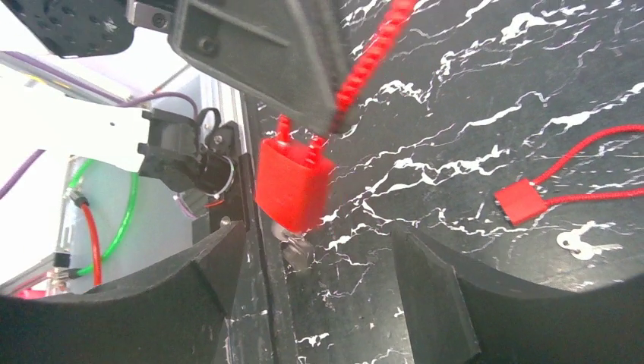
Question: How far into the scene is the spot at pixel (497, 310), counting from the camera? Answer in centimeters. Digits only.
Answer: 6

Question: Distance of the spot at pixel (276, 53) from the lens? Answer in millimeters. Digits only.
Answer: 124

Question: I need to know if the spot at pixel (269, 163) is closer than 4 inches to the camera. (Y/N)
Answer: N

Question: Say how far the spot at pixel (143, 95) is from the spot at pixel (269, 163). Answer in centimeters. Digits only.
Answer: 74

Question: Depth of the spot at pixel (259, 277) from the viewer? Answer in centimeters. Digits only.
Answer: 43

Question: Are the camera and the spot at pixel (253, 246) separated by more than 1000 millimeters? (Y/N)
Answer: N

